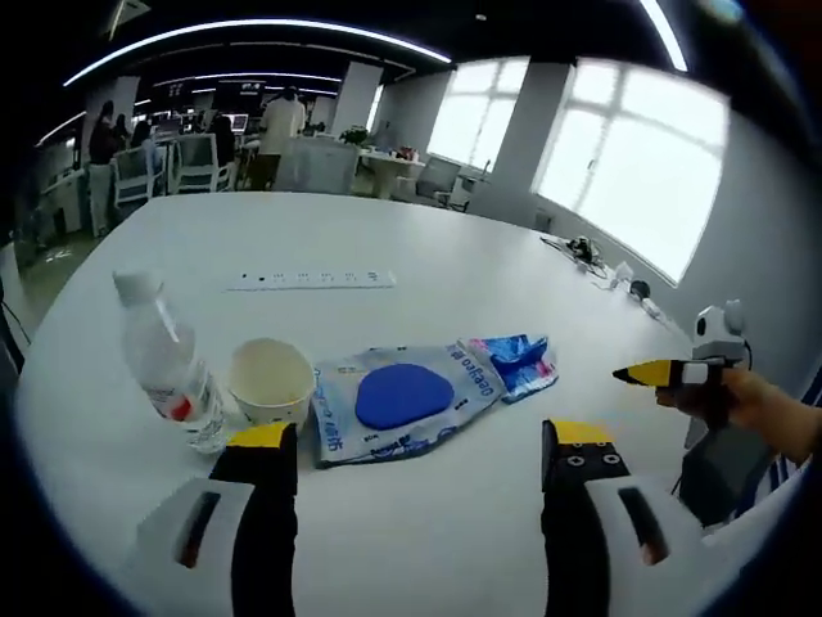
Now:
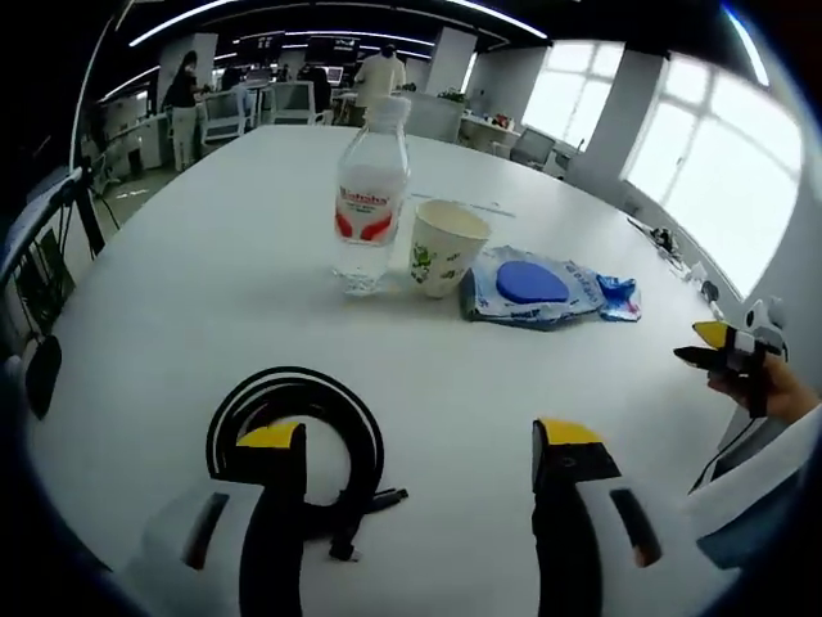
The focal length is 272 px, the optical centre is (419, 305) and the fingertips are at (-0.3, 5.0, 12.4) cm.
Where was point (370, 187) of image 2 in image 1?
[155, 381]
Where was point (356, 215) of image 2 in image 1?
[159, 403]
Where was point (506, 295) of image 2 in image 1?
[368, 423]
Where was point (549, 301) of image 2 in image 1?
[424, 417]
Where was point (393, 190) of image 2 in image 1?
[175, 380]
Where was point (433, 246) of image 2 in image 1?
[249, 412]
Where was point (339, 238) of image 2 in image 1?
[162, 417]
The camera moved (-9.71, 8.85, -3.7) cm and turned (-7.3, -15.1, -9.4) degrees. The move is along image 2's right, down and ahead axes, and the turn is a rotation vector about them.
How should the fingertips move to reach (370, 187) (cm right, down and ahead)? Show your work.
Match in image 1: (155, 381)
Lens distortion: too large to triangulate
Depth: about 17.5 cm
Right of the camera: about -3.4 cm
Down from the camera: about -8.3 cm
From the fingertips = (right, down, depth) - fingertips = (-3.4, -8.3, 17.5) - (-0.3, 5.0, 12.4) = (-3.1, -13.3, 5.1) cm
If I closed now, would that point be between the fingertips? no
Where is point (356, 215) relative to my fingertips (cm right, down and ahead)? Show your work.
Match in image 1: (159, 403)
Lens distortion: too large to triangulate
Depth: about 19.0 cm
Right of the camera: about -4.7 cm
Down from the camera: about -6.7 cm
From the fingertips = (right, down, depth) - fingertips = (-4.7, -6.7, 19.0) - (-0.3, 5.0, 12.4) = (-4.4, -11.7, 6.6) cm
If I closed now, would that point be between the fingertips? no
